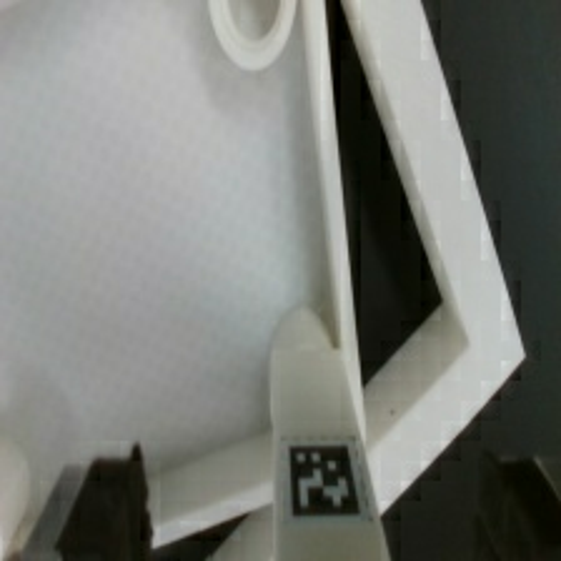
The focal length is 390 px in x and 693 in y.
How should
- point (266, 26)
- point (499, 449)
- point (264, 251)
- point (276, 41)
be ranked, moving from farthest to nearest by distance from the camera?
point (499, 449), point (264, 251), point (266, 26), point (276, 41)

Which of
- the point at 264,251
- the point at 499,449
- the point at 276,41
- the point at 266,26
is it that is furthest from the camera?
the point at 499,449

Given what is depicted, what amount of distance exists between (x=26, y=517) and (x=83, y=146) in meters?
0.121

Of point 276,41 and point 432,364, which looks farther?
point 432,364

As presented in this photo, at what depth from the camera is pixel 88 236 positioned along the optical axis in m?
0.186

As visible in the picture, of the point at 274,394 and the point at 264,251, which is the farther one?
the point at 264,251

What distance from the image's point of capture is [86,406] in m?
0.203

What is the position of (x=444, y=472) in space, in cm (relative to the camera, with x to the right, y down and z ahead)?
(8.9, 6.2, 22.2)

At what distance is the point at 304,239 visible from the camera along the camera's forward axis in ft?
0.632

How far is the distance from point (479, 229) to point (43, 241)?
19.6 cm

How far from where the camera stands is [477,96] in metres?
0.185

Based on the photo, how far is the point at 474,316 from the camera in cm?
17.5

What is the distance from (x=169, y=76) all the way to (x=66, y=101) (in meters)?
0.046

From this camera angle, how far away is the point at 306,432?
141 mm

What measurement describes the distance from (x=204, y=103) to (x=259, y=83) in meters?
0.025

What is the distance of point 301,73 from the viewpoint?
0.177 meters

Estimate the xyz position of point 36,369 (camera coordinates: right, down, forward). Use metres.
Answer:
(-0.124, 0.026, 0.198)

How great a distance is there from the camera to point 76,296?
0.191 metres

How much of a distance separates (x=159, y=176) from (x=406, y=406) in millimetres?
130

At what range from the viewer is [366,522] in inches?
4.55

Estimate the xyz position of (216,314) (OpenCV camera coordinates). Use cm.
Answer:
(-3.4, 1.1, 19.7)

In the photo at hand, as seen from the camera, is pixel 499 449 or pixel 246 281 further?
pixel 499 449

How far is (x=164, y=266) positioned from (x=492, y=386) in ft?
0.513
